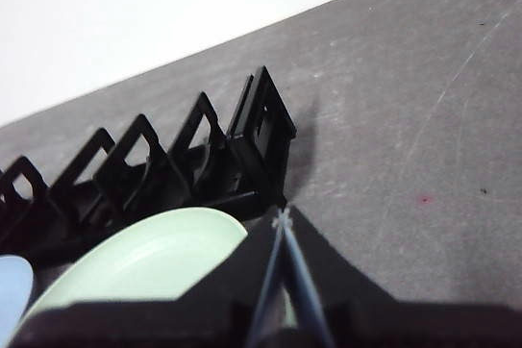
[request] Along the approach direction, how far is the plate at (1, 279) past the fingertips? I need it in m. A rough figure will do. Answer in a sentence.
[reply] The fingertips would draw level with the plate at (1, 279) after a forward move of 0.22 m.
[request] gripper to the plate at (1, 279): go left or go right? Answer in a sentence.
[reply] With the gripper as reference, the plate at (1, 279) sits to the left.
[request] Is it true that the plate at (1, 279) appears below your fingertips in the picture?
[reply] Yes.
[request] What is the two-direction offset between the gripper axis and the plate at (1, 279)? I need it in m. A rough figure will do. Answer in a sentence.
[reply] Aligning the claw with the plate at (1, 279) in the gripper's frame takes 0.27 m left and 0.21 m down.
